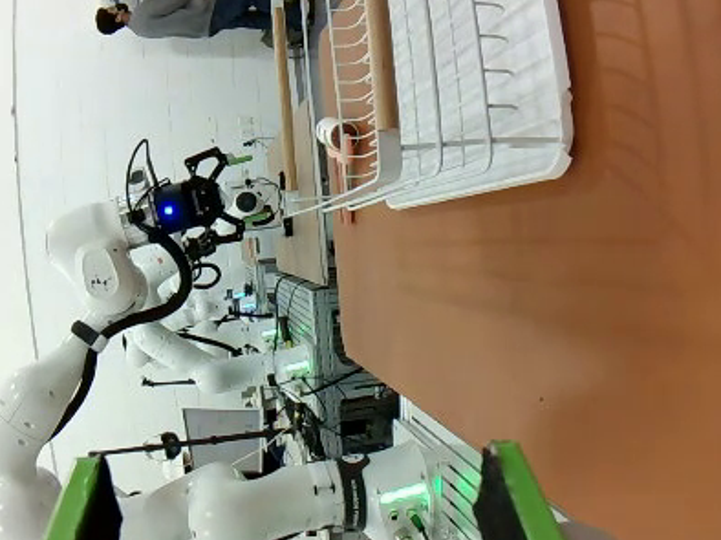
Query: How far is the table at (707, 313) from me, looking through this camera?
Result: Somewhere near 0.343 metres.
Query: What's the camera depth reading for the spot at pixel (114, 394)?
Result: Somewhere near 4.167 metres.
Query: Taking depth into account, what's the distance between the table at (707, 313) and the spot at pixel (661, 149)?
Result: Approximately 0.102 metres.
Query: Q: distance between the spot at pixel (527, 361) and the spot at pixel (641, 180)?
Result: Around 0.225 metres, point to point.
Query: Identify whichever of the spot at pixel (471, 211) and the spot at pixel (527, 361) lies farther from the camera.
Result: The spot at pixel (471, 211) lies farther out.
